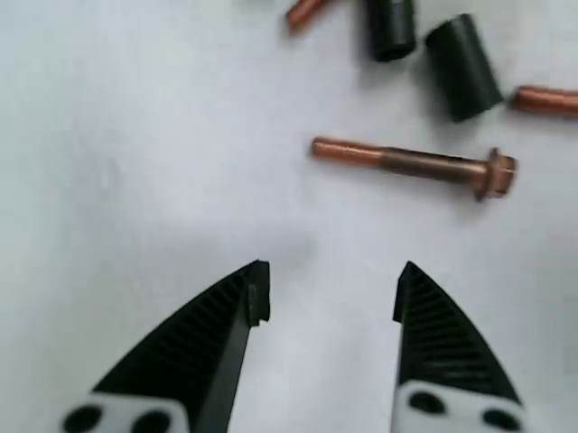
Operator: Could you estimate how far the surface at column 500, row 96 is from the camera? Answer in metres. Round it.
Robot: Around 0.14 metres
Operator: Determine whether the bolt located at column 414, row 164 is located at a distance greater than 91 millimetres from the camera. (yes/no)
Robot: Yes
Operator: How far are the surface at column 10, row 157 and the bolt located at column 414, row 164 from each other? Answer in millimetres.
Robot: Around 189 millimetres
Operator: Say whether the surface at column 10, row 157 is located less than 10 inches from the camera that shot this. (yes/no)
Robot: Yes
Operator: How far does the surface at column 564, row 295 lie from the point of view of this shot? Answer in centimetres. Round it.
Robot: Around 15 centimetres
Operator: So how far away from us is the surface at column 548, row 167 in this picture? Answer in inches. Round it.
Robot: Around 6 inches
